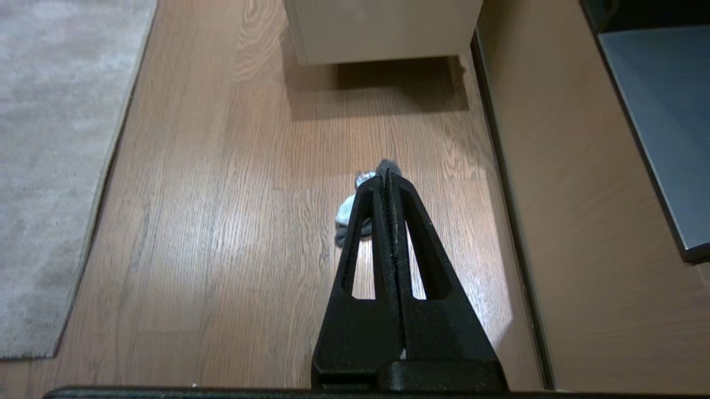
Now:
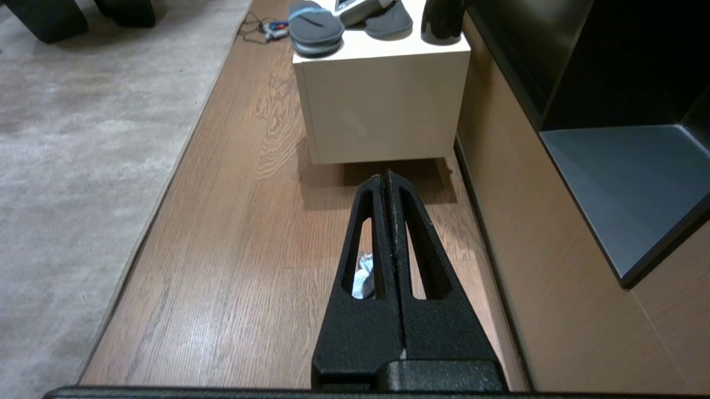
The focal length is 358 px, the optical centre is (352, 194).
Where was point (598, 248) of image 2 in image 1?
[657, 203]
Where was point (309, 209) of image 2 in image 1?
[298, 119]
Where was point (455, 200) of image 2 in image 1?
[466, 107]
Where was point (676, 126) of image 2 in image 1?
out of view
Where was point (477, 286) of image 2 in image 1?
[486, 209]
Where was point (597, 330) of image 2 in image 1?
[631, 291]
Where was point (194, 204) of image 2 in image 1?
[166, 114]
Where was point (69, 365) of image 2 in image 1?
[56, 296]
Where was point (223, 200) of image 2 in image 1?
[198, 109]
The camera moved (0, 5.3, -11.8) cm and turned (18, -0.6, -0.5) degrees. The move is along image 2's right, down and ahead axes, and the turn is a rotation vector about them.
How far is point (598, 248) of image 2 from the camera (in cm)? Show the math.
Same point in image 1: (657, 203)
Lens distortion: too large to triangulate
Depth ≈ 45.4 cm
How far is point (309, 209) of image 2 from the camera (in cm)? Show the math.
Same point in image 1: (298, 119)
Lens distortion: small
With the camera's turn undone = (298, 119) rotated by (-18, 0.6, 0.5) degrees = (303, 232)
Disparity in y = 232 - 209 = 23 px
Pixels from centre = 232 - 194 = 38 px
Depth = (focal length × move down - pixels from centre × move ahead) / disparity = (358 × 5.3 - 38 × (-11.8)) / 23 = (1897.4 - (-448.4)) / 23 = 2345.8 / 23 = 102.0 cm
